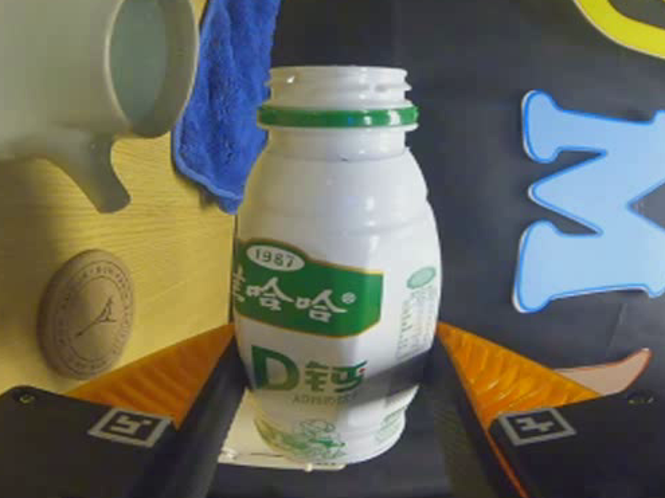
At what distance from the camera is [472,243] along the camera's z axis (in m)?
0.52

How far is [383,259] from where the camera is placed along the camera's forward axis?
0.10 m

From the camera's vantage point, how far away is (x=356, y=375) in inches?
4.39

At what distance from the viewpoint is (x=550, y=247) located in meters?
0.52

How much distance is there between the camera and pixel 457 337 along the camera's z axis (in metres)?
0.14

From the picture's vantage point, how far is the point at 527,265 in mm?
524

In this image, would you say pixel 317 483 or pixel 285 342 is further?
pixel 317 483

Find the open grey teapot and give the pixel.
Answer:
(36, 71)

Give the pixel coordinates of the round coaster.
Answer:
[87,314]

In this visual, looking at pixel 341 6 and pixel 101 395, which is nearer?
pixel 101 395

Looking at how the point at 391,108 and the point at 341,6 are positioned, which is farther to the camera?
the point at 341,6

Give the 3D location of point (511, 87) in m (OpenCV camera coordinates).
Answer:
(0.252, -0.240, 0.477)

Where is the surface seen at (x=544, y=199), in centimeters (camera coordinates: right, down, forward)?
(29.8, -6.8, 50.6)

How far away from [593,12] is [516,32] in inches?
6.50

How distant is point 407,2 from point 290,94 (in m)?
0.51

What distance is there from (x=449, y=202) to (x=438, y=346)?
0.41 m

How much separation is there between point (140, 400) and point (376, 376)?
2.64 inches

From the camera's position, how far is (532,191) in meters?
0.50

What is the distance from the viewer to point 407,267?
4.01 inches

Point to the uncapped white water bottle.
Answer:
(336, 258)
